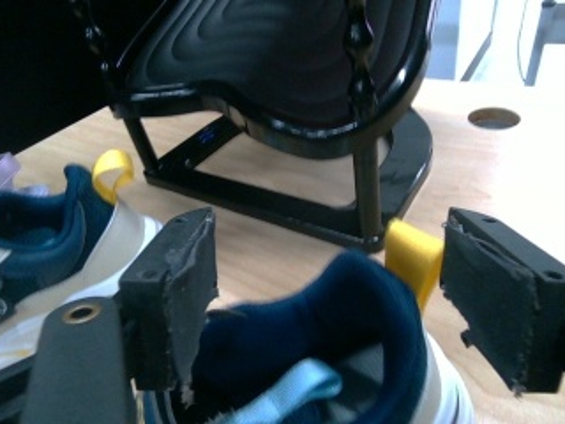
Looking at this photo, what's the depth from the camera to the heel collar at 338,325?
151 millimeters

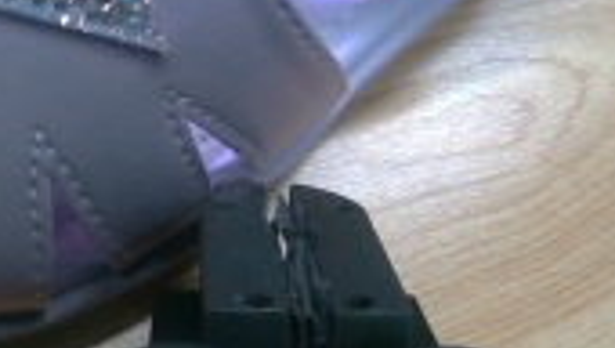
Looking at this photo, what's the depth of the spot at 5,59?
89 millimeters

